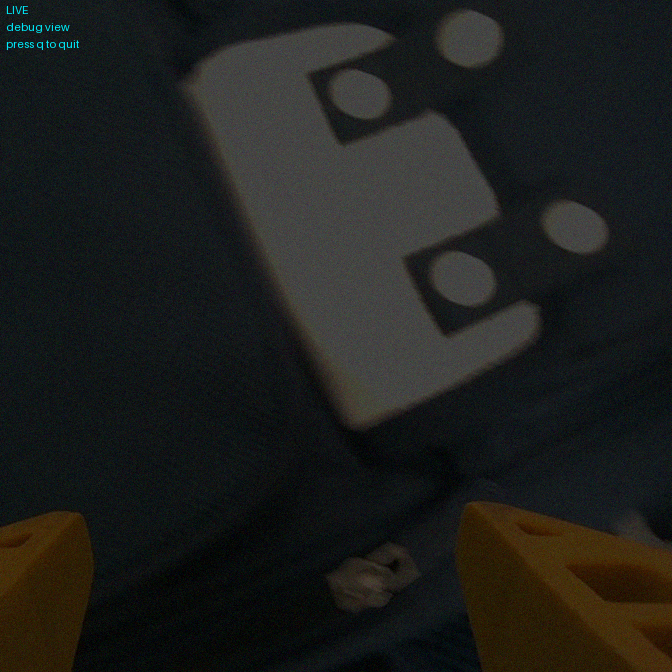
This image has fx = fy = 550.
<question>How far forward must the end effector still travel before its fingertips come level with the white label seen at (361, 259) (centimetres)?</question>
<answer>7.2</answer>
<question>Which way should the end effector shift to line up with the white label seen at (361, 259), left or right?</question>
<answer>right</answer>
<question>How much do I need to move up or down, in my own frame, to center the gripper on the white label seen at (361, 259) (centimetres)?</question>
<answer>2.5 up</answer>
